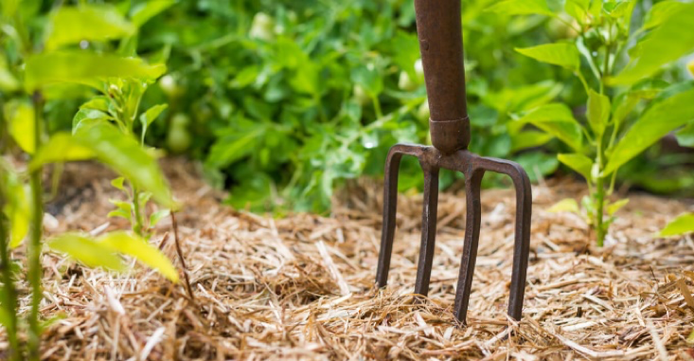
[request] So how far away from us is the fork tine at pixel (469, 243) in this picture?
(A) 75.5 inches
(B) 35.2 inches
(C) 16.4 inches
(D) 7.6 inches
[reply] (B)
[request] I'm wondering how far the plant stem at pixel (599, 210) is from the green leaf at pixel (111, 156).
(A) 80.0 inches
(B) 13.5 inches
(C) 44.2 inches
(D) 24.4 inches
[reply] (D)
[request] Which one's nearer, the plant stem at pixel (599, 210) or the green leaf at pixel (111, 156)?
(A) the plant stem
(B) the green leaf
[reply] (B)
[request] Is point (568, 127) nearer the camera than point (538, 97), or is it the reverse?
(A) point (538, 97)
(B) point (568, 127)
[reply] (B)
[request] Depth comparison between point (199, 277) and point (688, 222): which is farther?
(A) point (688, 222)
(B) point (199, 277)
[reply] (B)
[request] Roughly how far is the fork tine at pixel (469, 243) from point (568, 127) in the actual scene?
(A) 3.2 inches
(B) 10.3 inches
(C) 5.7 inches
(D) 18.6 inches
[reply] (B)
